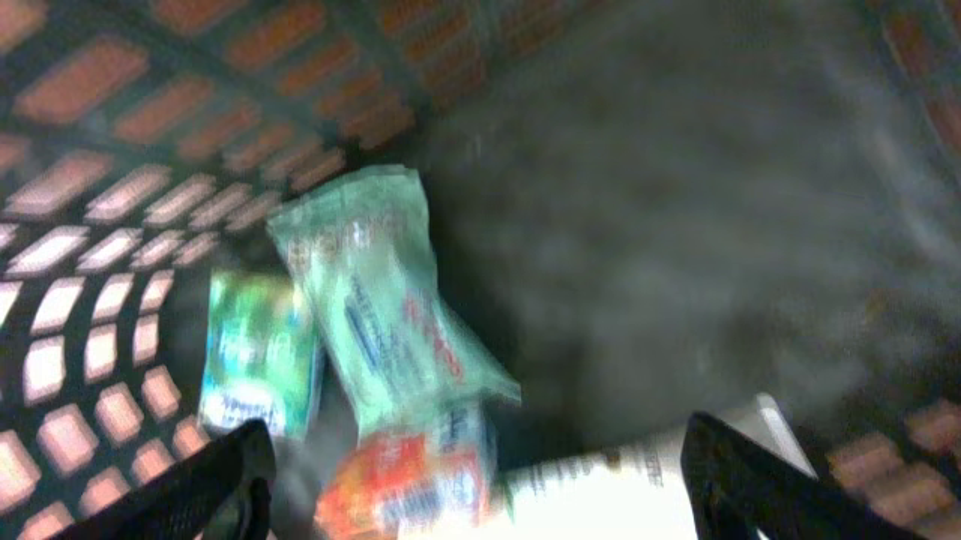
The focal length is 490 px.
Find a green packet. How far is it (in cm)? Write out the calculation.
Position in the image: (415, 365)
Edge pixels: (336, 180), (439, 410)
Size in pixels = sqrt((439 - 336)**2 + (410 - 180)**2) = 252 px
Physical size ~ 11.0 cm
Distance from the camera = focal length * physical size / size in pixels = 490 * 11.0 / 252 = 21.4 cm
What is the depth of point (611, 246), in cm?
22.9
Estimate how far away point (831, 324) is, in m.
0.226
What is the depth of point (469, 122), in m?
0.224
